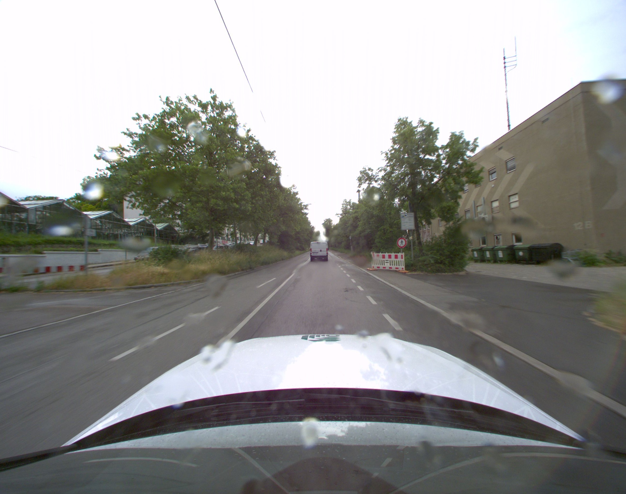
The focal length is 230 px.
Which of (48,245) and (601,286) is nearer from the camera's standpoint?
(601,286)

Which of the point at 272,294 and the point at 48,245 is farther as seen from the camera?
the point at 48,245

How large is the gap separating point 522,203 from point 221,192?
73.7 feet

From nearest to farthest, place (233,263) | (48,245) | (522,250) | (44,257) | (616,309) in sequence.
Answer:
(616,309) < (233,263) < (522,250) < (44,257) < (48,245)

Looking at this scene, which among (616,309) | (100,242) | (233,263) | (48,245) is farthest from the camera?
(100,242)

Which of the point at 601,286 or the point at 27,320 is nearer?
the point at 601,286

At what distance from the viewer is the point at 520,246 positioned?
17.4 meters

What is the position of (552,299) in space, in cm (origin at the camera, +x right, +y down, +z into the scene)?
(586, 132, 585)

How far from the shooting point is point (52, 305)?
7158mm

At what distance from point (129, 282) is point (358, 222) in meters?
23.0

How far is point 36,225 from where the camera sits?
897 inches

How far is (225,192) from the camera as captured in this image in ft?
49.9

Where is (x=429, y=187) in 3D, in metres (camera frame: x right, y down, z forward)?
(6.79, -3.51, 14.24)

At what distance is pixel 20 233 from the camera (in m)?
21.1

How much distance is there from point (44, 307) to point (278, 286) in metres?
6.95

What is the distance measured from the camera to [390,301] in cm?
636

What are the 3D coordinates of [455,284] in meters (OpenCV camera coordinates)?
(5.14, 1.42, 8.72)

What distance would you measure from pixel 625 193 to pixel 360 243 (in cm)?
2354

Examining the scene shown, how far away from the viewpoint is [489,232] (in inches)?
882

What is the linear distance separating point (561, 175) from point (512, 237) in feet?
19.2

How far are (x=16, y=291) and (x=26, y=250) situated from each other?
17337 millimetres

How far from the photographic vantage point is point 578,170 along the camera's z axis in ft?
46.6

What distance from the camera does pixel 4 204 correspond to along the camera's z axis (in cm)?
2036
